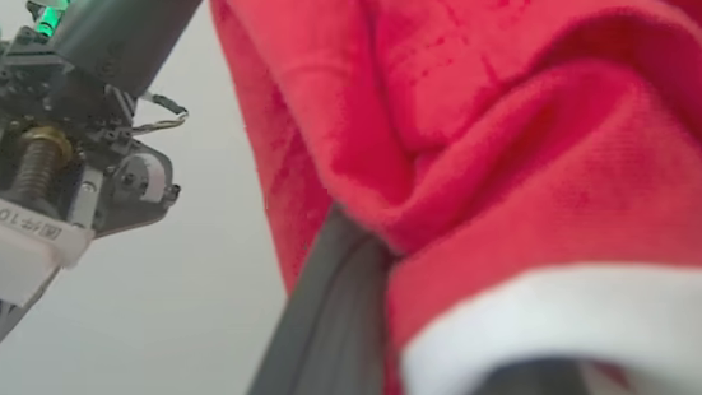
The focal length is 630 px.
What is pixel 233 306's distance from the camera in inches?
35.04

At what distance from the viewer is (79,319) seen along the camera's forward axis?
0.811 metres

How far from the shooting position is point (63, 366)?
2.652 ft

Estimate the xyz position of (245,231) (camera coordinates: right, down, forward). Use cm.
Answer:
(-14.1, 4.3, 87.3)

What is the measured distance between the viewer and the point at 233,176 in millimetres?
849

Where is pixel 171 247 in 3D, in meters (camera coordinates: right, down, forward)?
(-0.230, 0.062, 0.846)

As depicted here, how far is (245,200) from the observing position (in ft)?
2.828

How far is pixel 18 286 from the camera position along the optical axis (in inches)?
6.32

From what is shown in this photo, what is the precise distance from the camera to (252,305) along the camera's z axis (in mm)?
894

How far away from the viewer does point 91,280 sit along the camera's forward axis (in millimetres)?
815

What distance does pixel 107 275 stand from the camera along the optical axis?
0.817 meters

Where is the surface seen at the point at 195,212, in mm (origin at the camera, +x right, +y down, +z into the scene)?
(-203, 17, 854)
